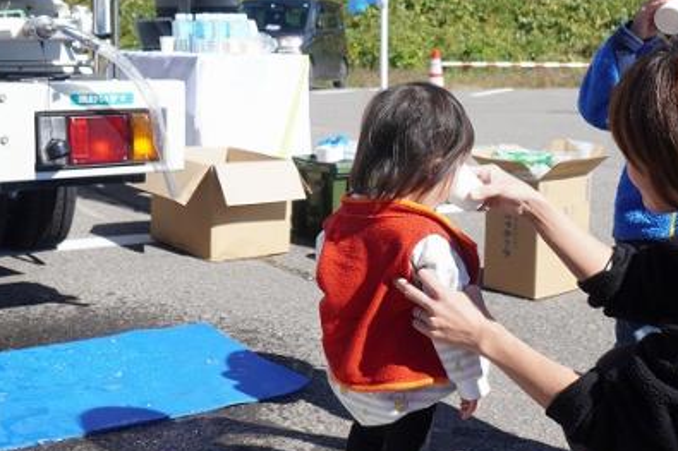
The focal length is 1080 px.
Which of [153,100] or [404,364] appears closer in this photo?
[404,364]

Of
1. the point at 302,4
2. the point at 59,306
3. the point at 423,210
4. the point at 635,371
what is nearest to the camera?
the point at 635,371

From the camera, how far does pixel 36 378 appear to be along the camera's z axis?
13.4ft

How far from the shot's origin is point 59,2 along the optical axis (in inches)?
195

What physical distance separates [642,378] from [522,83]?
19.1 meters

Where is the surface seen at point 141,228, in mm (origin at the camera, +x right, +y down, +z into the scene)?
(-1239, 17, 6860)

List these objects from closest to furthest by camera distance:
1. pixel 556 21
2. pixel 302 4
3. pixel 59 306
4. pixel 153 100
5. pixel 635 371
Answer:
pixel 635 371
pixel 153 100
pixel 59 306
pixel 302 4
pixel 556 21

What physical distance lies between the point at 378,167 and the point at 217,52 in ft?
14.9

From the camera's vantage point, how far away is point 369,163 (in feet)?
8.61

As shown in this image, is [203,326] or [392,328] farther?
[203,326]

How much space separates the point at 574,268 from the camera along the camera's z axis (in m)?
2.72

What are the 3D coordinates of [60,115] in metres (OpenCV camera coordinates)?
(-1.05, -0.42, 4.09)

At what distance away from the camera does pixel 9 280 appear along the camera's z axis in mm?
5496

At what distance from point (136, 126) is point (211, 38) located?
299 cm

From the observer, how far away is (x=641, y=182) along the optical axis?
2120 millimetres

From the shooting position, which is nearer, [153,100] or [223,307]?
[153,100]

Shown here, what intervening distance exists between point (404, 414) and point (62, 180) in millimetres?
2016

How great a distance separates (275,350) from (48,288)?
147cm

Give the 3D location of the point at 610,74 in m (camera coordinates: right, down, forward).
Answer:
(0.80, -0.45, 3.15)

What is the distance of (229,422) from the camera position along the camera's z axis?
3.71 m

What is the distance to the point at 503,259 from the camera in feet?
17.9

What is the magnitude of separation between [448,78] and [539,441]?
59.8ft

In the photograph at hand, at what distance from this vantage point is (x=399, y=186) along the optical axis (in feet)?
8.50
